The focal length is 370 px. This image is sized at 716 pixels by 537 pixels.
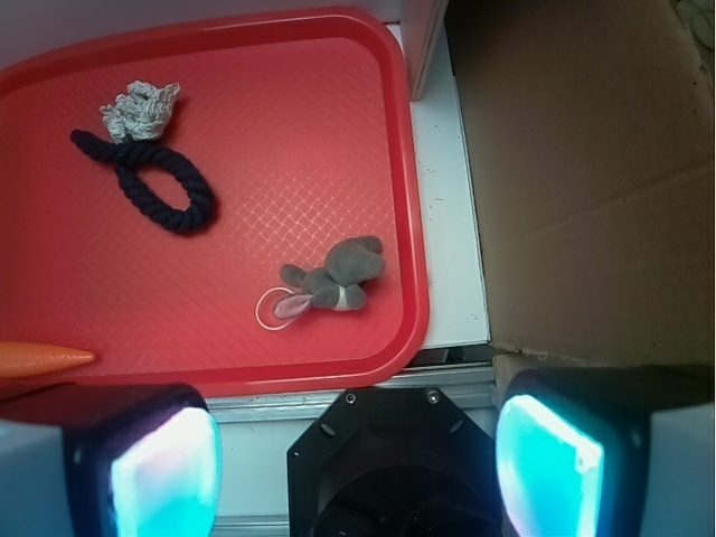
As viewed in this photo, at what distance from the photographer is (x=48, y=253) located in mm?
316

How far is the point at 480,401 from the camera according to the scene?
0.305m

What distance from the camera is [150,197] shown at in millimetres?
310

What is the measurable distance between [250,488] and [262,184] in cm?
26.1

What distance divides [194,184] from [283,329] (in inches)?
5.61

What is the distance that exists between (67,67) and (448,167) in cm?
36.4

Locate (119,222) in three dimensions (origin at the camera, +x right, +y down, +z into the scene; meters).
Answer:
(-0.194, -0.046, 0.317)

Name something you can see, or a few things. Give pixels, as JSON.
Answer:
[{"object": "blue rope", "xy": [156, 184]}]

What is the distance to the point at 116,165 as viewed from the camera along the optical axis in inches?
12.28

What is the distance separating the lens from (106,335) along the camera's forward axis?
0.310 metres

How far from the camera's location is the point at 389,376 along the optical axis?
299mm

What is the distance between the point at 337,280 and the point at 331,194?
0.079 metres

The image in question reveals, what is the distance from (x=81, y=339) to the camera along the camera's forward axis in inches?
12.24

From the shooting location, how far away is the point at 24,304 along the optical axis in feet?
1.025

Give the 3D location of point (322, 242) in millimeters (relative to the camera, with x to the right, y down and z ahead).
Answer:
(-15, -27, 313)
